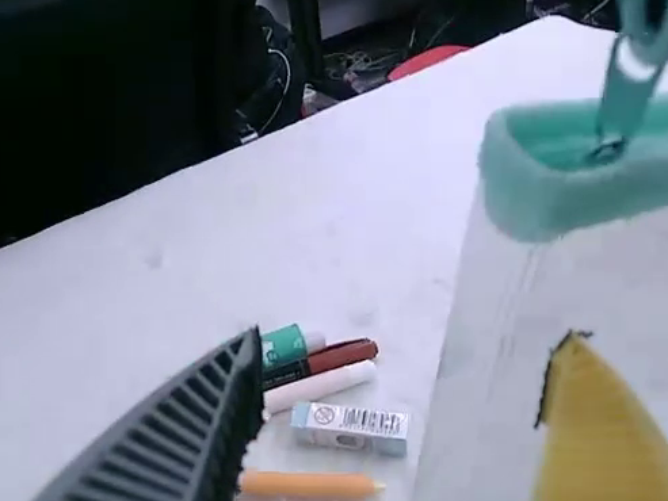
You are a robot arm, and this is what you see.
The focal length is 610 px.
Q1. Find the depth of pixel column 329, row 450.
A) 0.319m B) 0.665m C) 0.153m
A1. A

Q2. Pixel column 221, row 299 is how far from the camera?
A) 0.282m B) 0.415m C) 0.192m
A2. B

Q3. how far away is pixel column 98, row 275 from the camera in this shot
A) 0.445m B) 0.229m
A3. A

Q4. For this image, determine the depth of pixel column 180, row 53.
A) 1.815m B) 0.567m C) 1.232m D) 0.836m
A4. B

